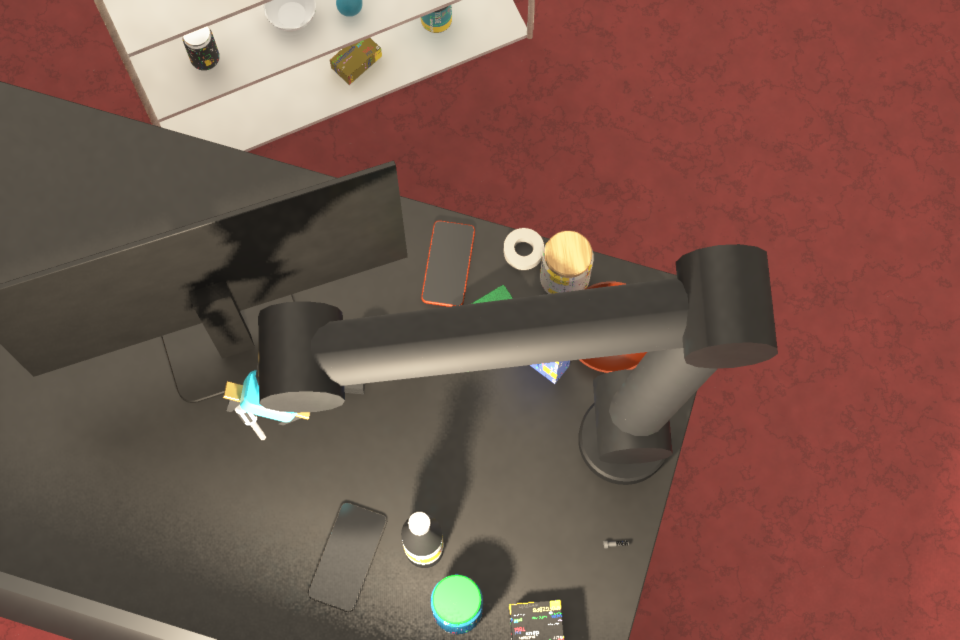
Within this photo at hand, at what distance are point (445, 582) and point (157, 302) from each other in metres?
0.585

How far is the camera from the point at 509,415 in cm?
256.4

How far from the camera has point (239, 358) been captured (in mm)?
2582

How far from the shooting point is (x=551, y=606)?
95.02 inches

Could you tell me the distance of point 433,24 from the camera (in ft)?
12.256

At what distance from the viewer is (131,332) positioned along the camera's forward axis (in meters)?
2.411

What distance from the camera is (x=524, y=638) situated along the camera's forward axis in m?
2.400

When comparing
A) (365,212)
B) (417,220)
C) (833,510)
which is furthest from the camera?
(833,510)

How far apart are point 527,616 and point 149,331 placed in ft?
2.335

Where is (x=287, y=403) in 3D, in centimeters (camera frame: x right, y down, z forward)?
(-24.7, 10.7, 207.0)

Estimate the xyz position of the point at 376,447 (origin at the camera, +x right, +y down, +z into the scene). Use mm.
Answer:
(-164, 202, 2549)

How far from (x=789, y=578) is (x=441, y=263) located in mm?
1242

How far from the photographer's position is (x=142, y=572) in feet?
8.171

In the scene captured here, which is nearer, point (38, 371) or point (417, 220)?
point (38, 371)

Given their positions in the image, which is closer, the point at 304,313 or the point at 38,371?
the point at 304,313

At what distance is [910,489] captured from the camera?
3473mm

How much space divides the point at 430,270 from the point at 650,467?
48.0 cm

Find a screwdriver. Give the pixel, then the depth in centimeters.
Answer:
[250, 420], 227.6 centimeters

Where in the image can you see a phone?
[347, 557]
